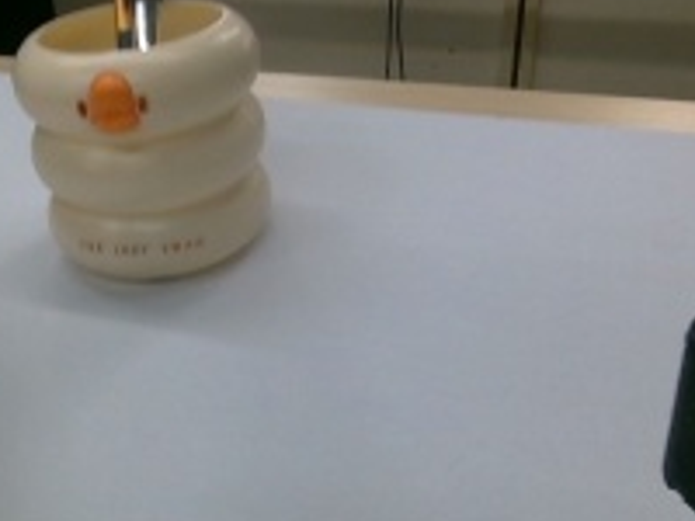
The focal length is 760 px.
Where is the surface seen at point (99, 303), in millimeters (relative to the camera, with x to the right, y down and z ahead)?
(-106, 18, 310)

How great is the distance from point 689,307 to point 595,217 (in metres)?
0.071

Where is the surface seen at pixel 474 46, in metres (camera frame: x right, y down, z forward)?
(0.248, -0.431, 1.593)

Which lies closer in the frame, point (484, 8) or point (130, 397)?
point (130, 397)

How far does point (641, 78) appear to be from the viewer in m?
1.554

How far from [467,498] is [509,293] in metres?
0.108

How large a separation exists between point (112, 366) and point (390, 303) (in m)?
0.112

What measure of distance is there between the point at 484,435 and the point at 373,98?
35.4 cm

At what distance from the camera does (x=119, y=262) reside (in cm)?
30.8

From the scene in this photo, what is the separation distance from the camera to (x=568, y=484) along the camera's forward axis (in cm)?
22.8

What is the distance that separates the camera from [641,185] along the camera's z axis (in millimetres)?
385

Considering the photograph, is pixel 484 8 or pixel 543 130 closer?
pixel 543 130

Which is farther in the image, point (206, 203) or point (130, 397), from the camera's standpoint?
point (206, 203)

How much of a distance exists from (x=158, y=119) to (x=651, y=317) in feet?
0.648

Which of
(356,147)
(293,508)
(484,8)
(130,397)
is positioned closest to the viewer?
(293,508)

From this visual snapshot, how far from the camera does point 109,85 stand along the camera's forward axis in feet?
0.875

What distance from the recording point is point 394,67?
1.644 meters

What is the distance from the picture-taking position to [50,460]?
235mm

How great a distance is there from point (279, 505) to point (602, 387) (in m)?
0.117

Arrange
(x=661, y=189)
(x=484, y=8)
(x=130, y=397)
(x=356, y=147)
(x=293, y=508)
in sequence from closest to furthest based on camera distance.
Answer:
1. (x=293, y=508)
2. (x=130, y=397)
3. (x=661, y=189)
4. (x=356, y=147)
5. (x=484, y=8)

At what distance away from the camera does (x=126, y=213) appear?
29.9 cm

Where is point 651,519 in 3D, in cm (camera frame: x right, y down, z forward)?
(8.3, 7.2, 21.9)

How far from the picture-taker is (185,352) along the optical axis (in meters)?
0.282
